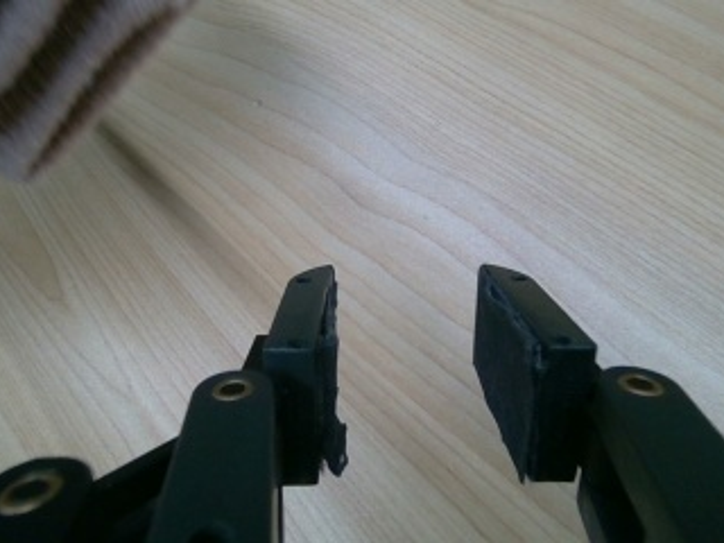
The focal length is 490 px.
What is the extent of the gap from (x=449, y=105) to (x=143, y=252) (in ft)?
0.442

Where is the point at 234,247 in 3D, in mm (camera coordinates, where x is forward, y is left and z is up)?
(187, 49, 9)

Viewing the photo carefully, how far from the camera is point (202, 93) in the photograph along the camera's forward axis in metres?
0.220

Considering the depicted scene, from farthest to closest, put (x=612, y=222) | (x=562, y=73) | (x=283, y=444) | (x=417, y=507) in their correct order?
(x=562, y=73), (x=612, y=222), (x=417, y=507), (x=283, y=444)

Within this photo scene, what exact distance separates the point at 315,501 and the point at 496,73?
0.574 feet

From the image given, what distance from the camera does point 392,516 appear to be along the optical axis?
0.479ft

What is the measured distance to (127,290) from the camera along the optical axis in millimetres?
187

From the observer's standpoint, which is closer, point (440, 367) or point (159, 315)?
point (440, 367)

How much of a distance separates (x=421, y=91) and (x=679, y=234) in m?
0.111

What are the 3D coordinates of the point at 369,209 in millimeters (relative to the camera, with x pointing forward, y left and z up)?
(186, -3, 23)

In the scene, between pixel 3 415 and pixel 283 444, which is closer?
pixel 283 444

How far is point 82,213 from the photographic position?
0.204 metres

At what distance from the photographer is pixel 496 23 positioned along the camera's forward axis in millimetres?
211

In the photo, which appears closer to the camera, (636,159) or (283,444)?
(283,444)

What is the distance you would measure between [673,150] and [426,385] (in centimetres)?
12.5

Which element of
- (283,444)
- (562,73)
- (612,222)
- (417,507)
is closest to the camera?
(283,444)

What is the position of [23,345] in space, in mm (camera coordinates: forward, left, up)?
(185, 127, -28)

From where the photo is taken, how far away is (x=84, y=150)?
8.54 inches

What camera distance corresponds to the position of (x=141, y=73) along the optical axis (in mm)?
230

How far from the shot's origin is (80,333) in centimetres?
18.3

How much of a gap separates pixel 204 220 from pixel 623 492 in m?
0.169

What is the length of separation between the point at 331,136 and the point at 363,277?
63 mm

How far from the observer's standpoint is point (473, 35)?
0.211 meters
